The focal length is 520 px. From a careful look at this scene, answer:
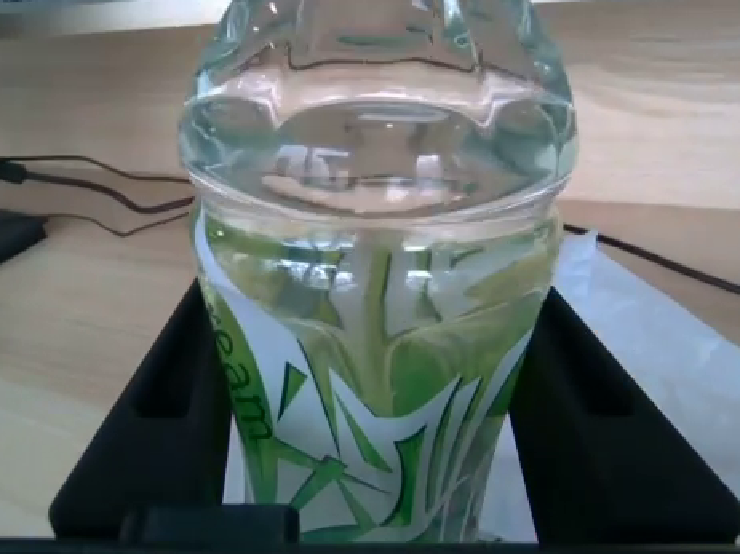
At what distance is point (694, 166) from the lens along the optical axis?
0.366 meters

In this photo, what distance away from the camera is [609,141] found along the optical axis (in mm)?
374

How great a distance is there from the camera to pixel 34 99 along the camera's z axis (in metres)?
0.499

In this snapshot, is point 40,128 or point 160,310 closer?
point 160,310

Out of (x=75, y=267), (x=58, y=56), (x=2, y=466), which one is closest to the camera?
(x=2, y=466)

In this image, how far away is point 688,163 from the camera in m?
0.366

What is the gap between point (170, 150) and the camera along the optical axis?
0.494 metres

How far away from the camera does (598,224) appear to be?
0.374 meters

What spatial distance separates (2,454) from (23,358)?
0.070 meters

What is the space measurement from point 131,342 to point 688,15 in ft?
1.235

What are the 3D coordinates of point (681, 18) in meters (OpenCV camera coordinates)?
(0.183, -0.153, 0.322)

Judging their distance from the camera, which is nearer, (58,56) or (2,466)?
(2,466)

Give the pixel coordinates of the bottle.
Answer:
(376,326)

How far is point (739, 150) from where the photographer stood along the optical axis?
353 millimetres

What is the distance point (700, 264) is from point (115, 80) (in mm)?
482

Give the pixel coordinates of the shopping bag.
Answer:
[689, 337]

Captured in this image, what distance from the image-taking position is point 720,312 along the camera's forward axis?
0.287 meters

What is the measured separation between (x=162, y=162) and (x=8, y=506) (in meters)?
0.368

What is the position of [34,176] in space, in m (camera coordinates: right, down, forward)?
(-0.341, -0.102, 0.501)
